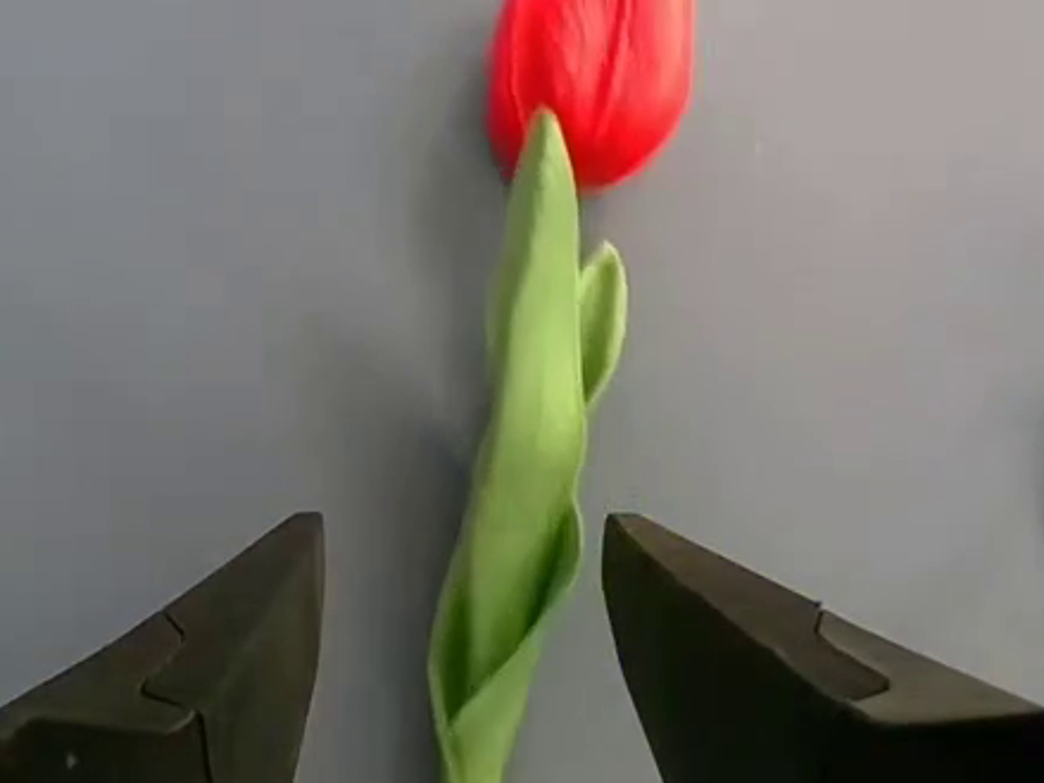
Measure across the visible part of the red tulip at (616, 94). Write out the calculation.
Actual size ≈ 3.4 cm
Opposite edges: (491, 94), (688, 94)
Size in pixels = 688 − 491 = 197 px
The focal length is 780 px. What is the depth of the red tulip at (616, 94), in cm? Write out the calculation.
Distance = focal length × actual size / size in pixels = 780 × 3.4 / 197 = 13.5 cm
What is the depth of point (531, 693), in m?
0.134
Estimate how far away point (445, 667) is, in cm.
12.1
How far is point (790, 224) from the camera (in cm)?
16.5
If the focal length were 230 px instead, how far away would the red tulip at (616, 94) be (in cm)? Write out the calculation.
Distance = focal length × actual size / size in pixels = 230 × 3.4 / 197 = 4.0 cm
